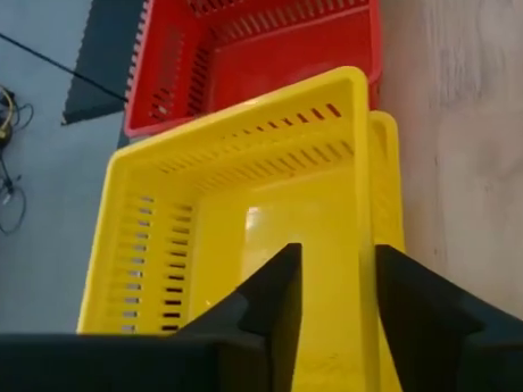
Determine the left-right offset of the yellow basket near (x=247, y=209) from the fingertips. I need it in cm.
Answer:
left 4.6 cm
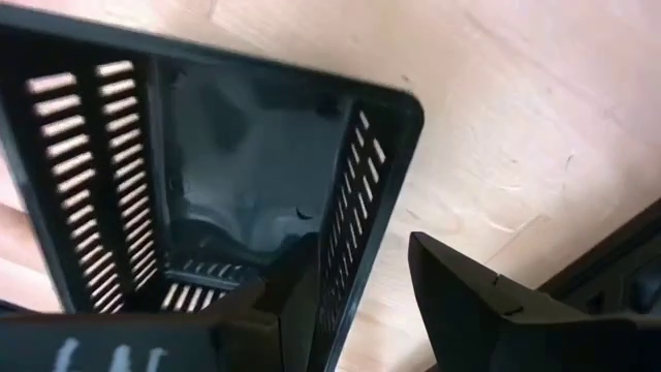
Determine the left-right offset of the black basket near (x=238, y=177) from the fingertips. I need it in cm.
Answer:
left 5.5 cm
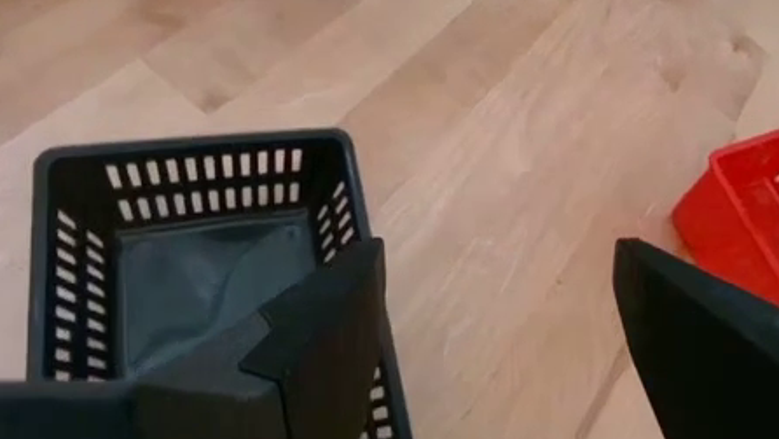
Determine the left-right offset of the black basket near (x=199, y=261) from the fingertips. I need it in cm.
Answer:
left 11.8 cm
